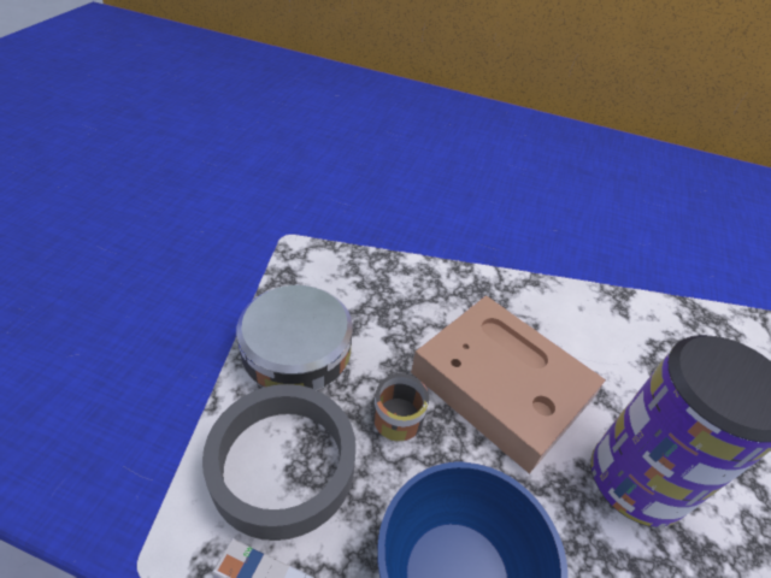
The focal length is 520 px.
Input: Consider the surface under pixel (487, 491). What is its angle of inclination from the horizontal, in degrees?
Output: 73°.
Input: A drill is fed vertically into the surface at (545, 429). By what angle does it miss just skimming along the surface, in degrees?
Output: 90°.
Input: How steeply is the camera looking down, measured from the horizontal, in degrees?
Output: 46°.
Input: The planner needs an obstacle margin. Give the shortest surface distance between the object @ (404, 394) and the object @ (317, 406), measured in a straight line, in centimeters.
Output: 2.0 centimeters.
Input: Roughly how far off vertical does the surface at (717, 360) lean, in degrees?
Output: 90°.
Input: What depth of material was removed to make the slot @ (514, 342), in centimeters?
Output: 0.6 centimeters.
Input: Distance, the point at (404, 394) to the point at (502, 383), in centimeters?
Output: 7.1 centimeters.
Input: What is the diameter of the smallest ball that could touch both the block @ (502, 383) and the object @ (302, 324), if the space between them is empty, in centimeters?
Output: 4.8 centimeters.
